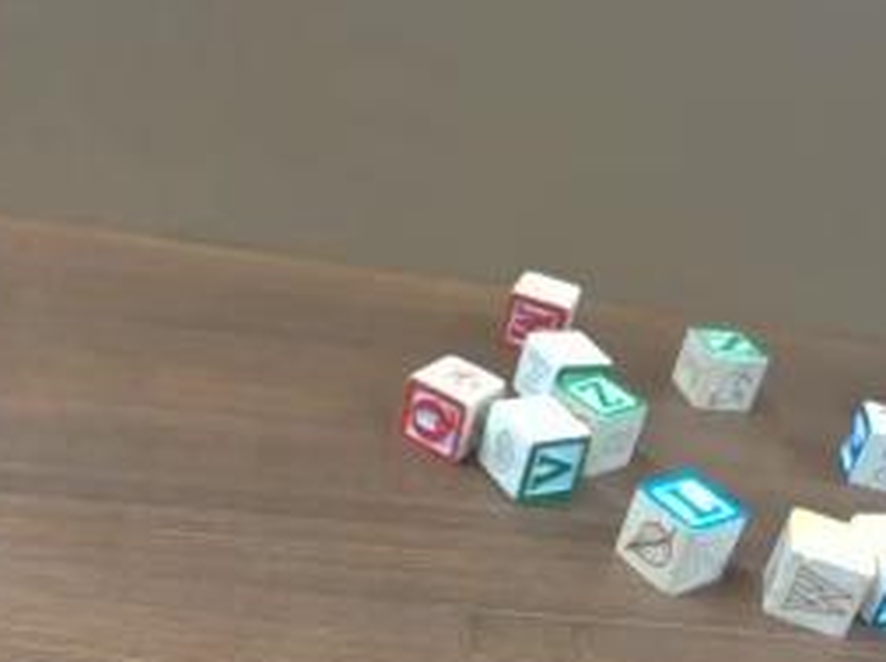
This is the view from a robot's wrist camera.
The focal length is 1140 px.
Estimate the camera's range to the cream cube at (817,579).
Estimated at 40.0 centimeters.
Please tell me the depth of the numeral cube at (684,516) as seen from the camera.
That's 40.5 centimeters.
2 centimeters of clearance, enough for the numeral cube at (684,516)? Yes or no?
No
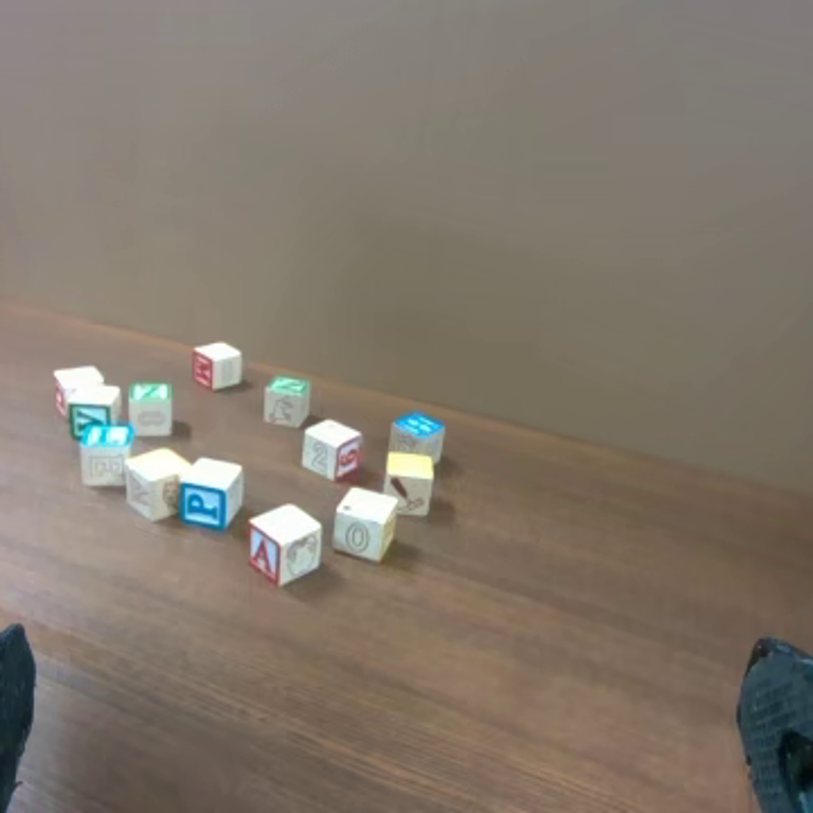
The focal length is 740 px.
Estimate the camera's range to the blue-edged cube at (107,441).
Estimated at 46.7 centimeters.
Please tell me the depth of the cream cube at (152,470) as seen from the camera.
That's 44.1 centimeters.
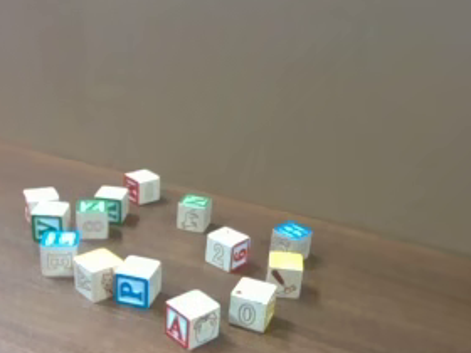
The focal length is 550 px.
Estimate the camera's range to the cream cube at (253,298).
Estimated at 42.3 centimeters.
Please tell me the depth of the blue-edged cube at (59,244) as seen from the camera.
That's 46.6 centimeters.
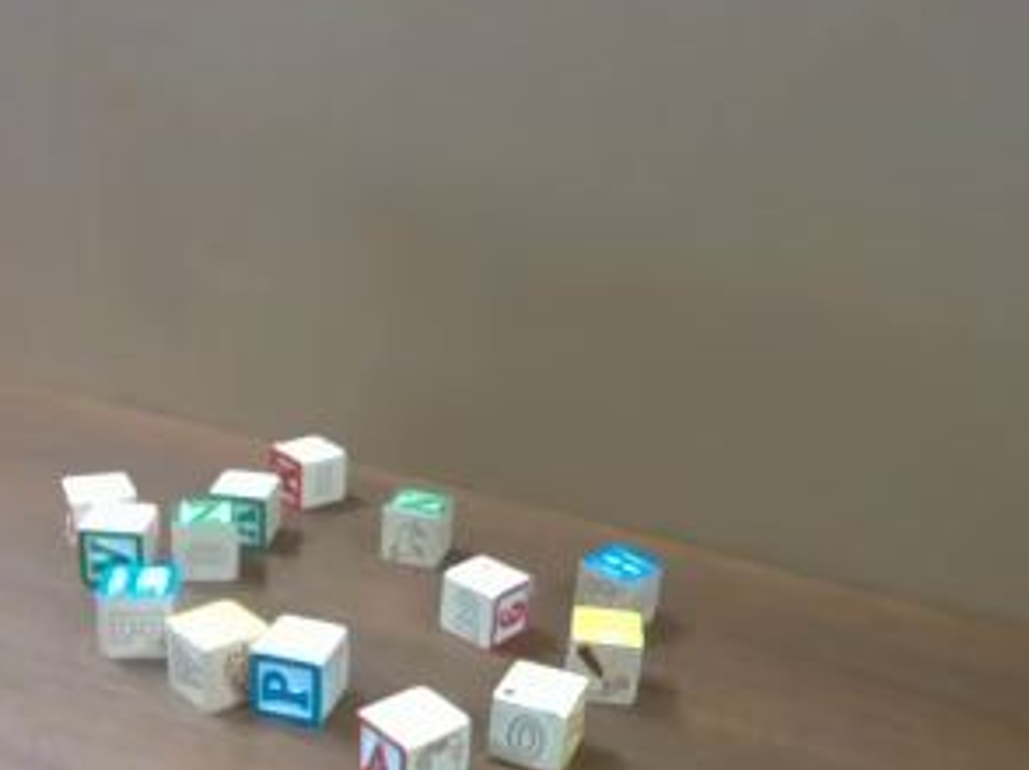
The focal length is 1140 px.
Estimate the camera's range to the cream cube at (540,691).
Estimated at 42.8 centimeters.
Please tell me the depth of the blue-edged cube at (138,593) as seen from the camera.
That's 46.5 centimeters.
